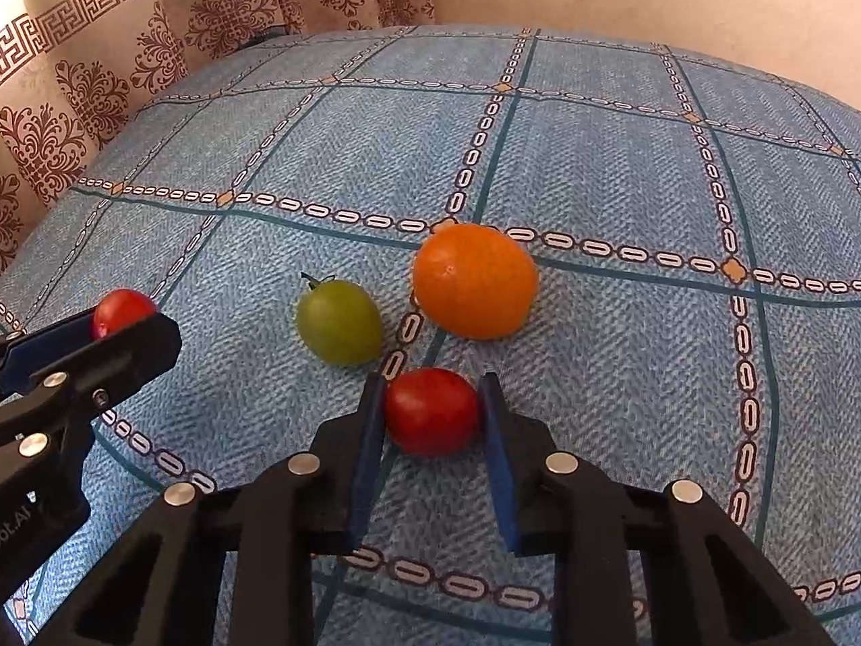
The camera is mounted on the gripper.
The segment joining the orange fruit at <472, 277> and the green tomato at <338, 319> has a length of 1.8 inches.
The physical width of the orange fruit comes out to 1.5 inches.
